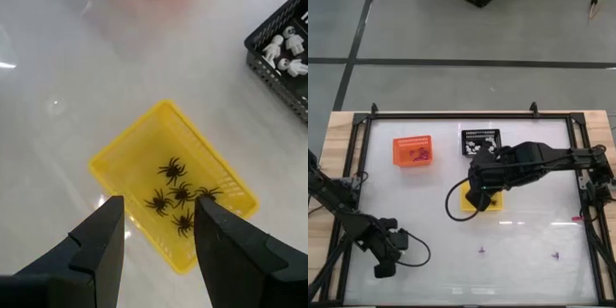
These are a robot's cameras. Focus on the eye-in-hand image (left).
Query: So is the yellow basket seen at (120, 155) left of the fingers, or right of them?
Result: left
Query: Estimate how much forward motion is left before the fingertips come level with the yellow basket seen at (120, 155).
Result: 24.8 cm
